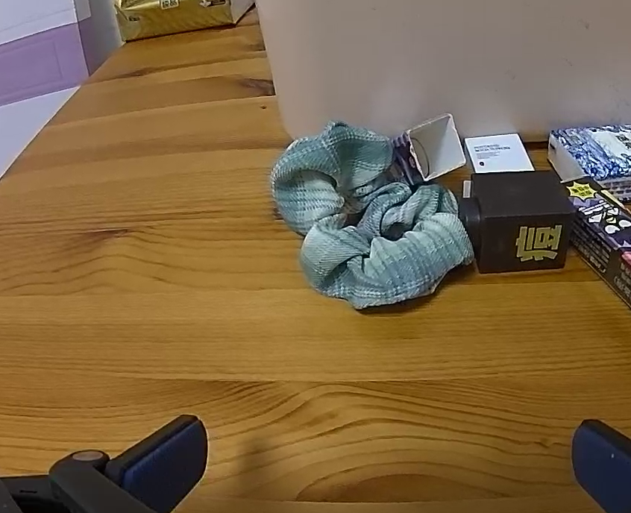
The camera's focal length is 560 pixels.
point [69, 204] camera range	34 centimetres.
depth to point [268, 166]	33 centimetres.
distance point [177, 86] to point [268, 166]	17 centimetres.
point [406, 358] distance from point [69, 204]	24 centimetres.
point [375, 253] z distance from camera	23 centimetres.
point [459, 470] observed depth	17 centimetres.
